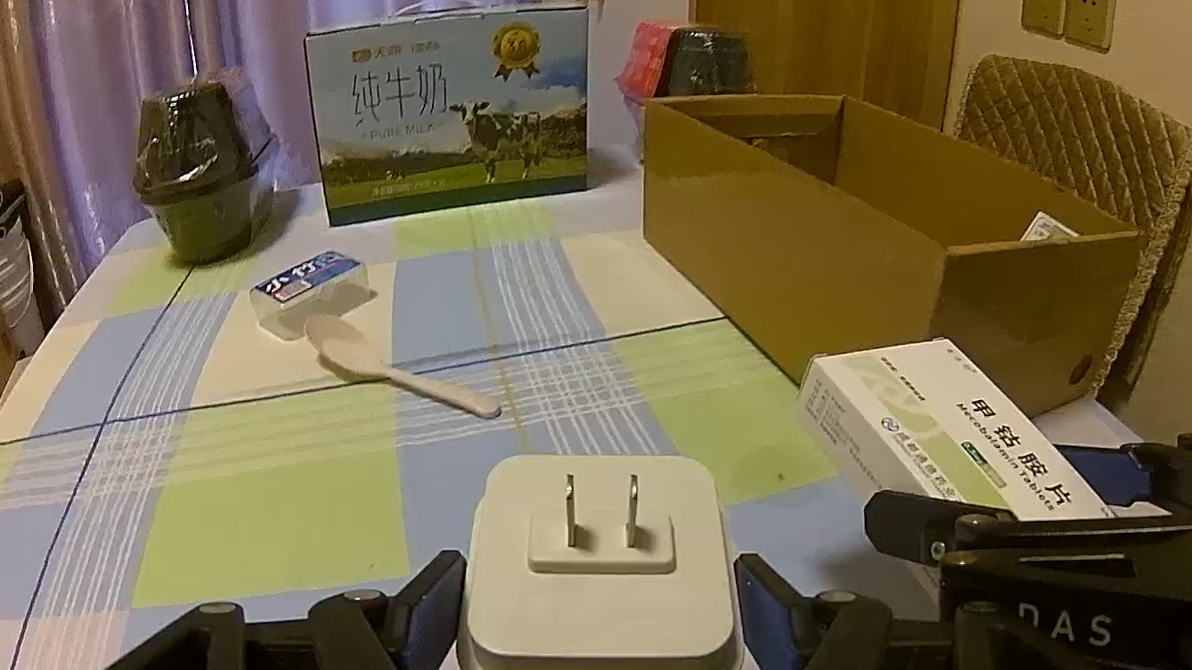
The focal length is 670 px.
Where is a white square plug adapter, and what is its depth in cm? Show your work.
Location: (602, 608)
Endpoints: (466, 589), (734, 589)
Span in the image = 734 − 466 = 268 px
True span ≈ 5.5 cm
Distance from the camera = focal length × true span ÷ span in the image = 670 × 5.5 ÷ 268 = 13.8 cm
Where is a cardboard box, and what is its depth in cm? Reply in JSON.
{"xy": [839, 225], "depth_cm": 32.5}
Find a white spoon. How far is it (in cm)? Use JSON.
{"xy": [335, 338], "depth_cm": 43.0}
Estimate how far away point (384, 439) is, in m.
0.368
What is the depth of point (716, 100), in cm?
52.7
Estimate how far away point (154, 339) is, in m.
0.458
